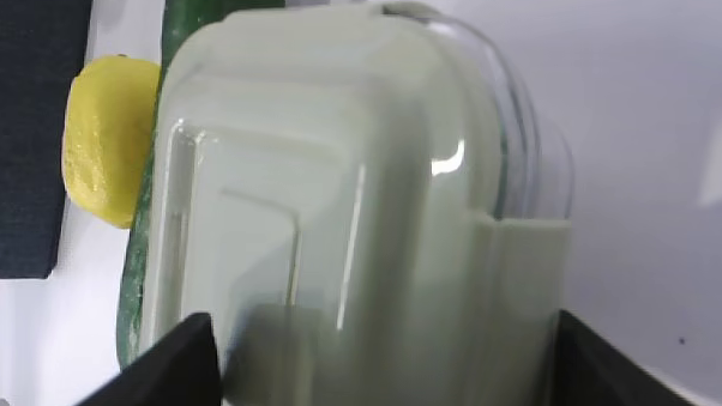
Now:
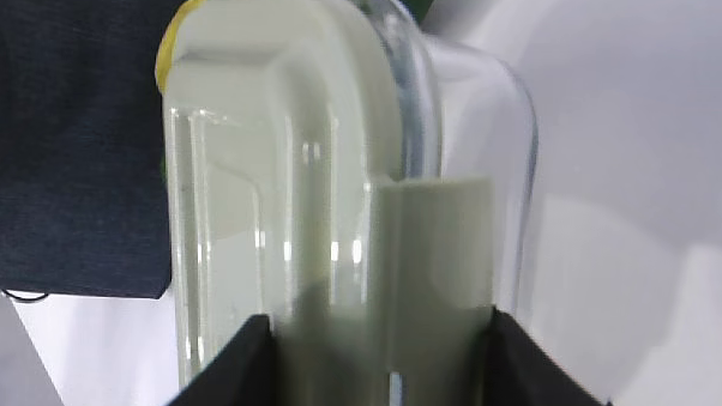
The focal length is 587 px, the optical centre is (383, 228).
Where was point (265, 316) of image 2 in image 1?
moved
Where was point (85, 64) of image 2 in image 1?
out of view
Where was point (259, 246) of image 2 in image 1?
moved
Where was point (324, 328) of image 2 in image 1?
moved
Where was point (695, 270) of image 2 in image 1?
hidden
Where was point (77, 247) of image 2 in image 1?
out of view
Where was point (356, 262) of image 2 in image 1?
moved
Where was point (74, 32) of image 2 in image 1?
out of view
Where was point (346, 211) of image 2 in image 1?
moved
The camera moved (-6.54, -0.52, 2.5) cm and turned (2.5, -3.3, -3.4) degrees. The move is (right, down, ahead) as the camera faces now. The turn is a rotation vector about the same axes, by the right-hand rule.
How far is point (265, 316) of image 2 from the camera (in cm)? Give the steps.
Same point in image 1: it moved, so can't triangulate
Depth ≈ 11.4 cm
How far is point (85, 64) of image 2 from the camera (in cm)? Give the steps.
Same point in image 1: out of view, so can't triangulate
Depth ≈ 27.5 cm
